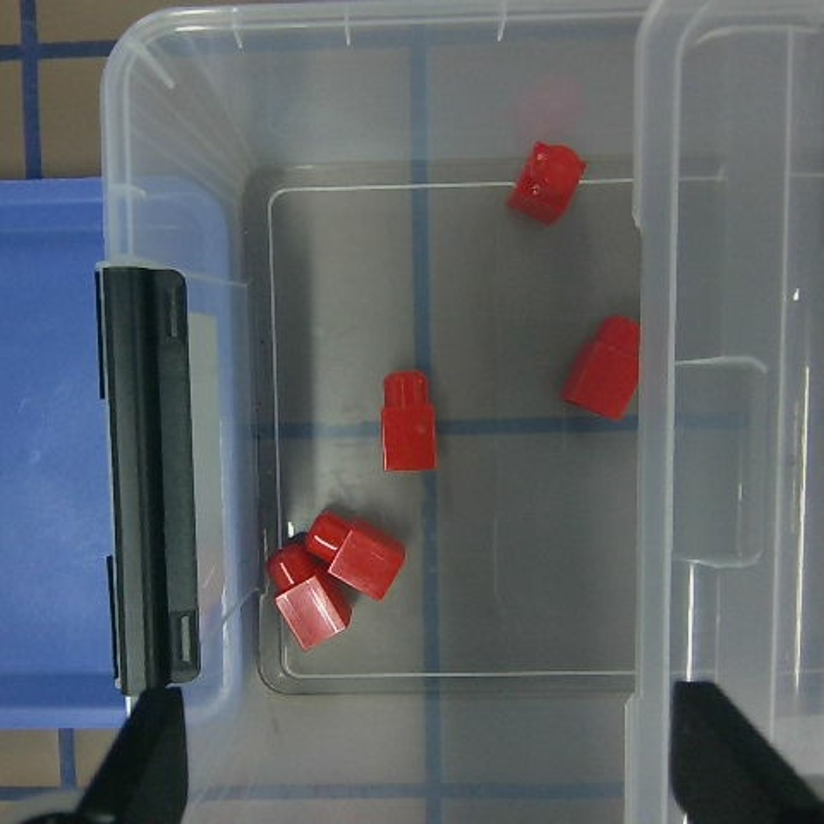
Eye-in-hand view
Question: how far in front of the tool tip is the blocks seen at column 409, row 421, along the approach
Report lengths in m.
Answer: 0.300 m or so.

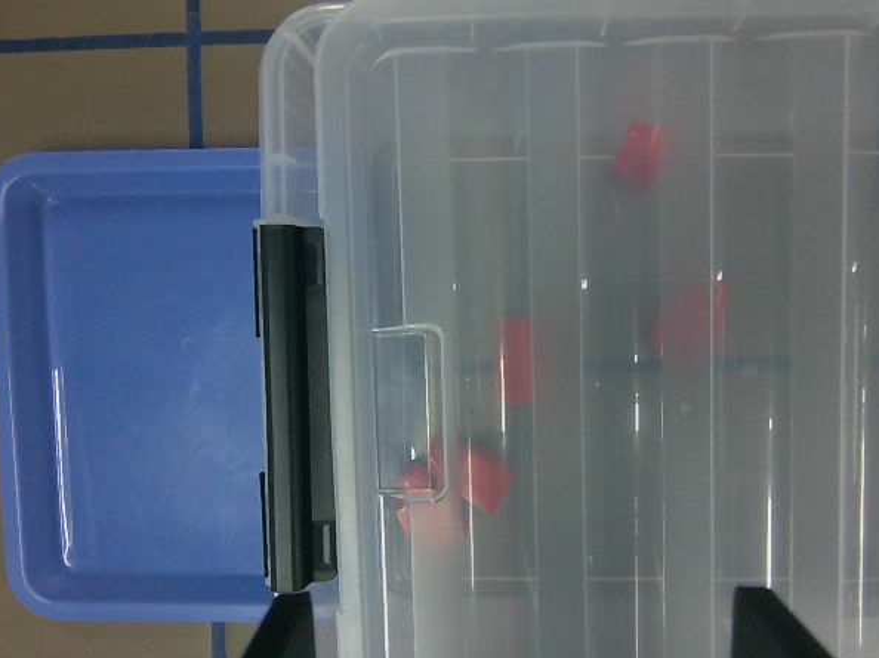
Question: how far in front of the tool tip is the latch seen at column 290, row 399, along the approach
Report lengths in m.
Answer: 0.170 m or so.

